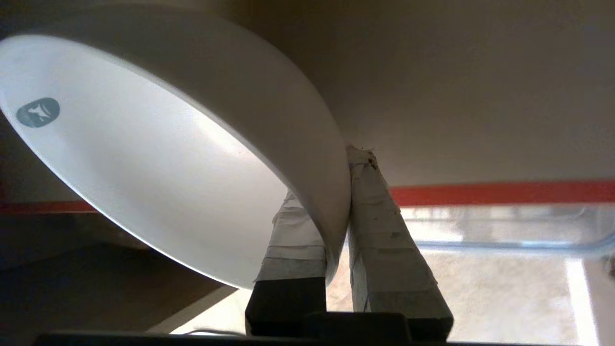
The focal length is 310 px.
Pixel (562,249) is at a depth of 0.270 m.
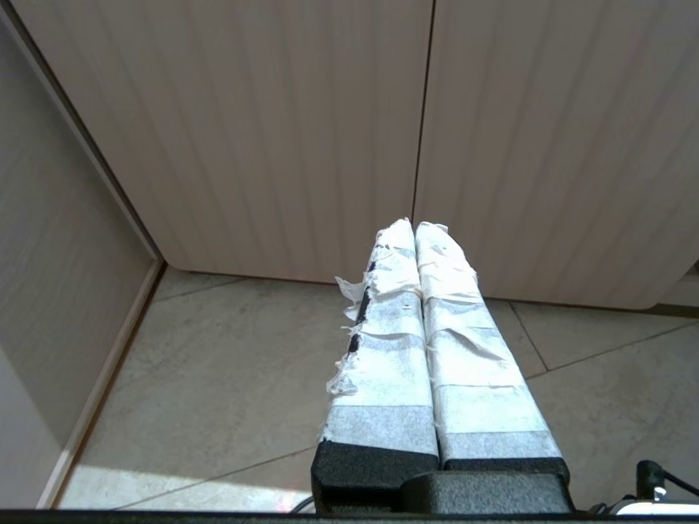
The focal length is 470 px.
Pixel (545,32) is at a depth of 0.428 m.
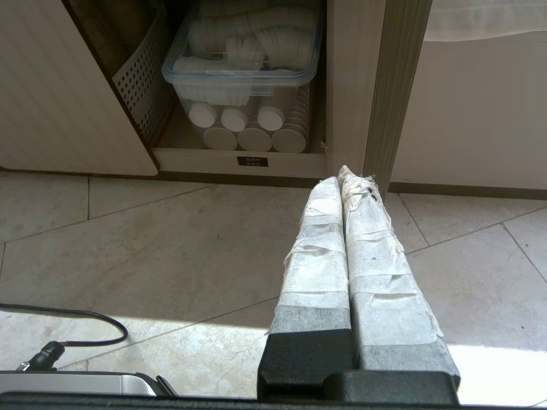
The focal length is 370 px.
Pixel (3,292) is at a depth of 0.826 m.
